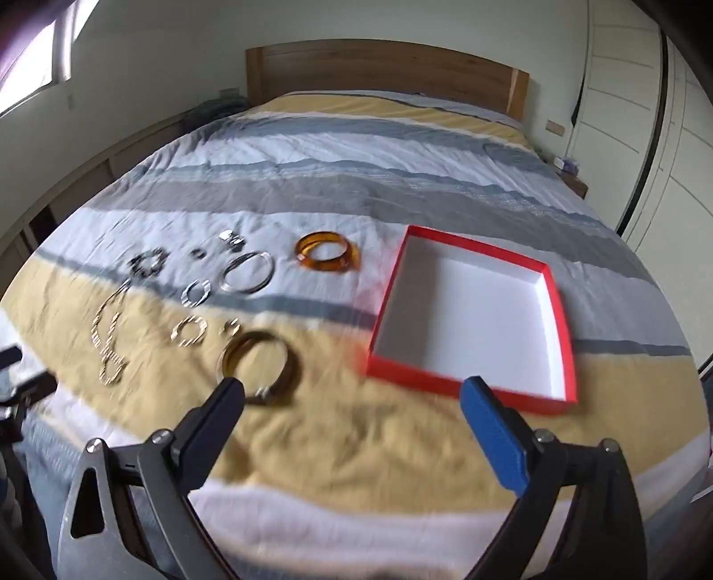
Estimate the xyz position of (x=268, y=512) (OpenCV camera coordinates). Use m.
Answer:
(-0.059, 0.146, 0.140)

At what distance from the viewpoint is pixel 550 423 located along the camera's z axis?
0.193m

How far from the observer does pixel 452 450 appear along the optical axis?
7.00 inches

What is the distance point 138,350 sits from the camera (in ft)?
0.649

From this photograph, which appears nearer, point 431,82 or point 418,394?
point 418,394

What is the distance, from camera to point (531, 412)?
0.659 feet

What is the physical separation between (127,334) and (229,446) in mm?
161

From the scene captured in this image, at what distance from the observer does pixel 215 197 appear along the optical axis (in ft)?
1.302

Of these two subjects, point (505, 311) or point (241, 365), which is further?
point (505, 311)

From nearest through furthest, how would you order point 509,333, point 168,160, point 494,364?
point 494,364
point 509,333
point 168,160

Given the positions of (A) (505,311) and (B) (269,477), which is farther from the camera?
(A) (505,311)

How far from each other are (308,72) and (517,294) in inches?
71.00

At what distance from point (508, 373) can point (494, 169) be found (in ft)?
2.165

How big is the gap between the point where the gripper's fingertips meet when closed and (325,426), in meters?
0.081

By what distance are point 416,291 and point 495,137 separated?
1221 millimetres

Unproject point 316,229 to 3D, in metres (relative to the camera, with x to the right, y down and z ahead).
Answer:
(-0.048, -0.093, 0.345)

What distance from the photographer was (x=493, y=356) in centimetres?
24.8

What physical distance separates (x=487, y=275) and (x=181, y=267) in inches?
14.94

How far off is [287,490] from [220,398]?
0.117 m

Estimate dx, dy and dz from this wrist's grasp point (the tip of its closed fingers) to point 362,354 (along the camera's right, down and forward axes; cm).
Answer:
(0.7, 1.0, 10.5)

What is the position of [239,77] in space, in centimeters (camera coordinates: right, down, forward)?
(-77.9, -153.2, 129.5)

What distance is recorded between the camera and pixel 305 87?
135.5cm

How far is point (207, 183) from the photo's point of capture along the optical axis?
0.437 m

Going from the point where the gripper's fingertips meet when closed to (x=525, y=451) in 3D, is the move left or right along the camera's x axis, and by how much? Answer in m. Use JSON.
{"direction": "right", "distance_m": 0.048}

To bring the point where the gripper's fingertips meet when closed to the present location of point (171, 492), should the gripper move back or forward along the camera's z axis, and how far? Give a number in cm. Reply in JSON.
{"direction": "back", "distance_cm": 8.9}

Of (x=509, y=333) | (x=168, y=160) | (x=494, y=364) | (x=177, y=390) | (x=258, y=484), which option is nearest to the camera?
(x=258, y=484)

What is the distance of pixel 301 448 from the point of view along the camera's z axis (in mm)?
172
